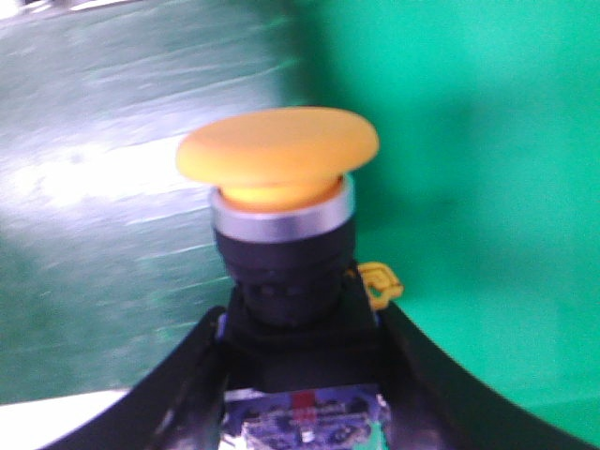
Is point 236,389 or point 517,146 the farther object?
point 517,146

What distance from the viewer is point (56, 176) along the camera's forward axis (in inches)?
6.90

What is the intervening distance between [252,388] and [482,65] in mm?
195

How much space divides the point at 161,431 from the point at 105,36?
0.147m

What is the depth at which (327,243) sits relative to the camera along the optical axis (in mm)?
87

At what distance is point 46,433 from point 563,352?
0.256 metres

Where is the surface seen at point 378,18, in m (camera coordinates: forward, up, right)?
(0.220, 0.093, 0.039)

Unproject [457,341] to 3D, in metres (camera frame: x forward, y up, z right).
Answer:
(0.250, -0.069, 0.087)

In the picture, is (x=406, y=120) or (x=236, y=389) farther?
(x=406, y=120)

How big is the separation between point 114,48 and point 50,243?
0.078 m

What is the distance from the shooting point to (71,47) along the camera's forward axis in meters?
0.168

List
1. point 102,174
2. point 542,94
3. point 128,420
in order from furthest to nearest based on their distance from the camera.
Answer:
1. point 542,94
2. point 102,174
3. point 128,420

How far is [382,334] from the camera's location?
0.100 meters

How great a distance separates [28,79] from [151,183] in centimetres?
5.7

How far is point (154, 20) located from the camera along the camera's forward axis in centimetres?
16.5

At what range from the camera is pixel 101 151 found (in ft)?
0.570

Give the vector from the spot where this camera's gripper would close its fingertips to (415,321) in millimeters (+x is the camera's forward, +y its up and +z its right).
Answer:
(133, -26, 61)

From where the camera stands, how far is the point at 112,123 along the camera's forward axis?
172 mm

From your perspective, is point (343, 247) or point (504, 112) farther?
point (504, 112)

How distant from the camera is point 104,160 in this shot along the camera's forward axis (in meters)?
0.174

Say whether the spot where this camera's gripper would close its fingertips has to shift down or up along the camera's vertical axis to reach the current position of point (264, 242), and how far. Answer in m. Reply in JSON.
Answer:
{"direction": "up", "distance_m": 0.027}

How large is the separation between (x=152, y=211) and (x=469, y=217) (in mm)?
156

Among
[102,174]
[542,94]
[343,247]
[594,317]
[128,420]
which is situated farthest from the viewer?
[594,317]

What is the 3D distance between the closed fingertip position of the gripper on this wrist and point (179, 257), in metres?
0.082

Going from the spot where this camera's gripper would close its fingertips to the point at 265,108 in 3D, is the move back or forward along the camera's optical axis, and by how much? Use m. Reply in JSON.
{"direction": "forward", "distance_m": 0.053}

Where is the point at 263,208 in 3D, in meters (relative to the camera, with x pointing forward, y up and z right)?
(0.084, 0.001, -0.006)

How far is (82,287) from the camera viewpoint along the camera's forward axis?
0.600 feet
